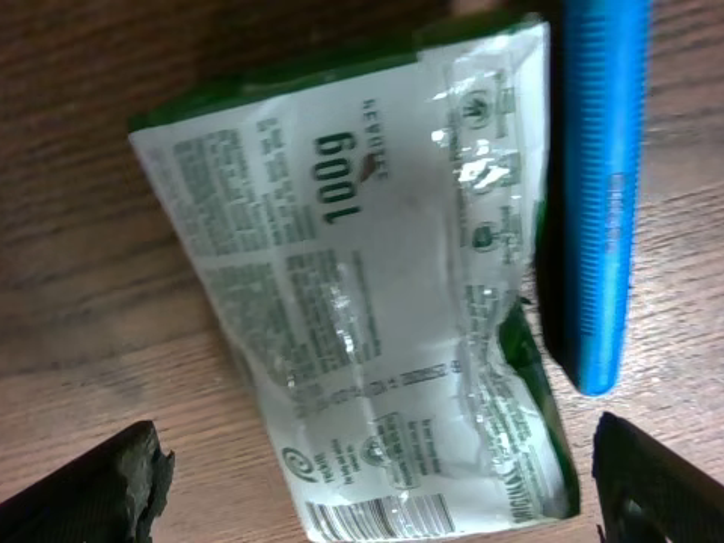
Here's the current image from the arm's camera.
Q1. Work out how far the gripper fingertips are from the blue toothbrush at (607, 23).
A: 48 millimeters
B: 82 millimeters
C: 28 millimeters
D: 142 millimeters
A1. B

